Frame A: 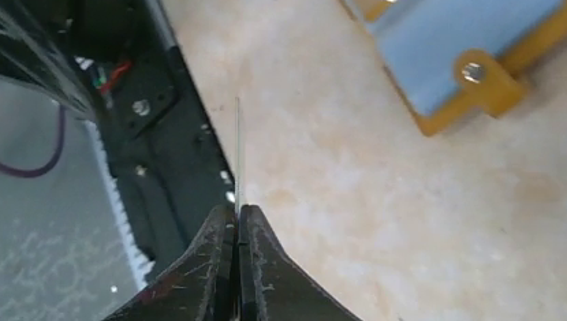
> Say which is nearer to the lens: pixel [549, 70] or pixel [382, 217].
pixel [549, 70]
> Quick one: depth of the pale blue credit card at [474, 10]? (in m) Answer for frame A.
0.329 meters
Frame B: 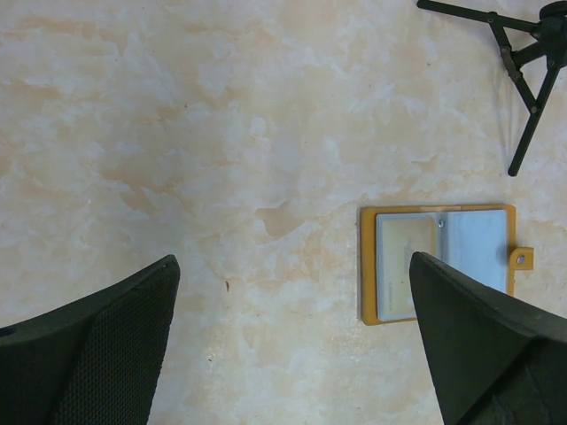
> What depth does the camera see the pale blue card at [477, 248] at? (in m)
0.352 meters
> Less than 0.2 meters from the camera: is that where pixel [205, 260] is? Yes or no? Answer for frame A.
yes
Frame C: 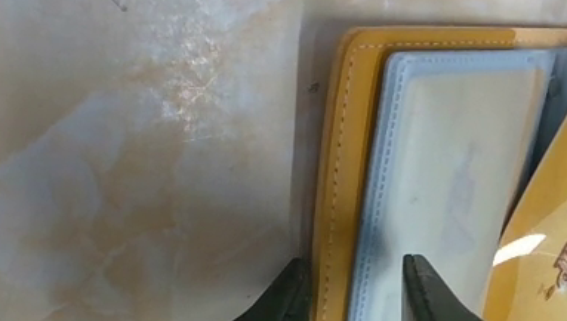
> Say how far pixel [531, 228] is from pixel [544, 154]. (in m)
0.022 meters
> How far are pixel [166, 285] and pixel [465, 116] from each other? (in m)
0.080 meters
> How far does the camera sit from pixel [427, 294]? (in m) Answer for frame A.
0.351 meters
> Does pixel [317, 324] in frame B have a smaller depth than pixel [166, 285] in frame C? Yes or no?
no
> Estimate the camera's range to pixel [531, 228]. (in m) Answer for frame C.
0.179 meters
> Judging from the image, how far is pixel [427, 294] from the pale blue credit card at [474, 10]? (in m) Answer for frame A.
0.164 meters
